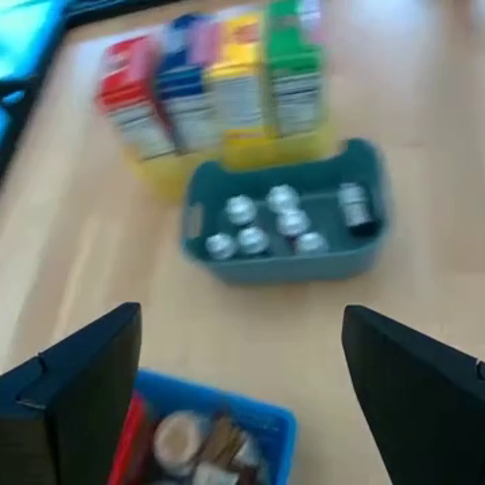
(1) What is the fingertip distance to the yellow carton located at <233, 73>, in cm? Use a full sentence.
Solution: The straight-line distance between the gripper tips and the yellow carton located at <233, 73> is 25.5 cm.
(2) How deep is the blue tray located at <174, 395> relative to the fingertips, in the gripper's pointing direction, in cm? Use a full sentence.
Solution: In the pointing direction, the distance still to close between the jaws and the blue tray located at <174, 395> is 14.9 cm.
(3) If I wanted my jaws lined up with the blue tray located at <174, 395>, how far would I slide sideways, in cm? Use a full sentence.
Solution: The lateral move that lines the hand up with the blue tray located at <174, 395> is 2.9 cm left.
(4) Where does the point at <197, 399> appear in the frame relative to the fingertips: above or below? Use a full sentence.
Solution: In the frame, the point at <197, 399> is below the fingertips.
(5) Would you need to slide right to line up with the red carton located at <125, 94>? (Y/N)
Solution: N
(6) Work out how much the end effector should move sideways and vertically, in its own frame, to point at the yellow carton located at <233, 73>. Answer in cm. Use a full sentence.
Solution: The alignment correction needed for the yellow carton located at <233, 73> in the end effector's frame is 1.3 cm right and 6.6 cm up.
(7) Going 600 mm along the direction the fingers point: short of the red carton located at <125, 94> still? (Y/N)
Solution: N
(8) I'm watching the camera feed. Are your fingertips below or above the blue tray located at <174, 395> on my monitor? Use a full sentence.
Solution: The fingertips appear above the blue tray located at <174, 395> in the 2D image.
